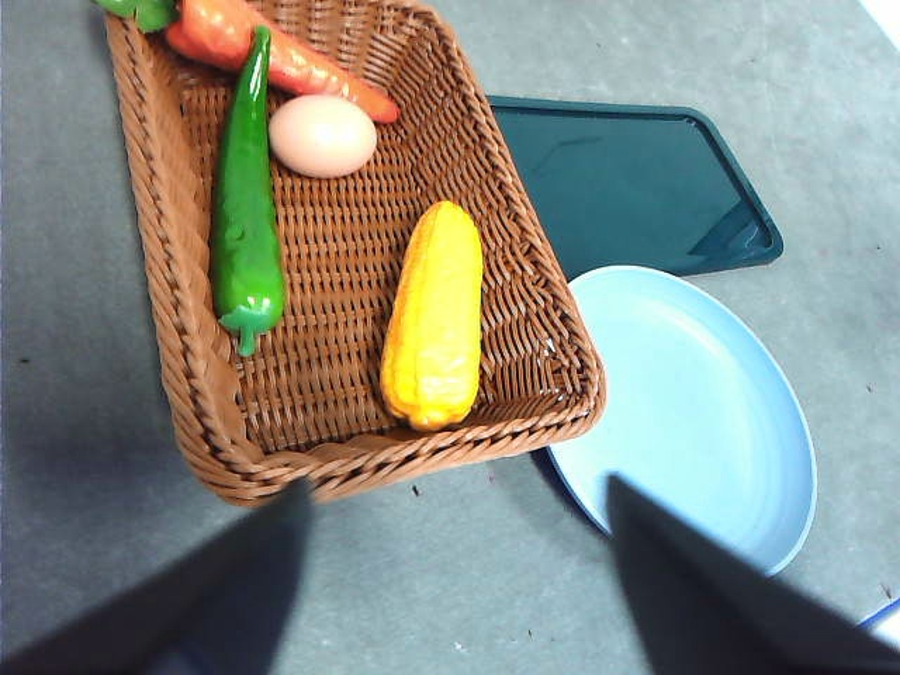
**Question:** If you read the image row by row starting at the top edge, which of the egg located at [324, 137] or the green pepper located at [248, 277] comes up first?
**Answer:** The egg

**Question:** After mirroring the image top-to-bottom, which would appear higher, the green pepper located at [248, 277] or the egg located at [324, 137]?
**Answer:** The green pepper

